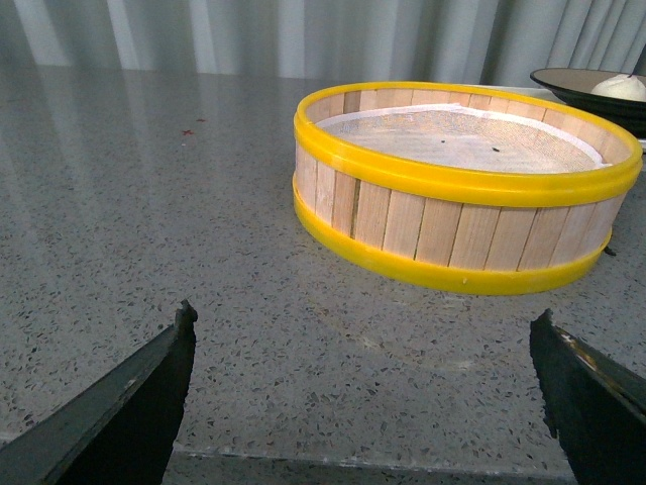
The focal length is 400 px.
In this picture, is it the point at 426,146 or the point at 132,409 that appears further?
the point at 426,146

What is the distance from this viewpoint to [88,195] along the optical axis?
29.7 centimetres

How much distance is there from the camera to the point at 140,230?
0.259 meters

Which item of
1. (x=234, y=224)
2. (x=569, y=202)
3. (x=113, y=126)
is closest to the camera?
(x=569, y=202)

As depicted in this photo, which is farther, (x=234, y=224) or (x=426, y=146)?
(x=426, y=146)

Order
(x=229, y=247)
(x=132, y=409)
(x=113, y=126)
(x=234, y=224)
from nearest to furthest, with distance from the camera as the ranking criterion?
(x=132, y=409) < (x=229, y=247) < (x=234, y=224) < (x=113, y=126)

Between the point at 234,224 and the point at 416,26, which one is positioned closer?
the point at 234,224

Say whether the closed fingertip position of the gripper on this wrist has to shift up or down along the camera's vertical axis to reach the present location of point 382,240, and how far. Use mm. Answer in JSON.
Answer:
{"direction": "up", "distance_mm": 26}

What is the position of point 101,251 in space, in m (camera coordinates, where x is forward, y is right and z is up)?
(0.237, -0.131, -0.001)

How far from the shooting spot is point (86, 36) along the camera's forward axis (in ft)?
2.300

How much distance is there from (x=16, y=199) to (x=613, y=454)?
356mm

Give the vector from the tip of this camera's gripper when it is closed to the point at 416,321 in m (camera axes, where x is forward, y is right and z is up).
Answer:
(0.098, 0.038, -0.015)

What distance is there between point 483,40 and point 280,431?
73.6cm

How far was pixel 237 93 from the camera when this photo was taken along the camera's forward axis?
0.613 metres

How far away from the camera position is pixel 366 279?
0.226 m

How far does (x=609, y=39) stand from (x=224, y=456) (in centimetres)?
84.5

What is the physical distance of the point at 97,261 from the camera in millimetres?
229

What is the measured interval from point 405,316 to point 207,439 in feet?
0.350

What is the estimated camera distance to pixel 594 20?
2.117ft

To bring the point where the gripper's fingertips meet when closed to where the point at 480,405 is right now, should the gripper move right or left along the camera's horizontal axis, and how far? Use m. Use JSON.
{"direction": "right", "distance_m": 0.054}

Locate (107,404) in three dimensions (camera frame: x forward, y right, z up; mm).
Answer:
(69, -37, -27)

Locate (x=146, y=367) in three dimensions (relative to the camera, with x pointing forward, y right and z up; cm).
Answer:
(7.8, -3.4, -2.3)

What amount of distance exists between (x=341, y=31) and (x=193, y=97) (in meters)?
0.292

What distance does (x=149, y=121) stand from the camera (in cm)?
46.0

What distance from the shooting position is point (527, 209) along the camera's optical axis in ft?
0.618

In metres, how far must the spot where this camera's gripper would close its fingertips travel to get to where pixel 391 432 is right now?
0.069
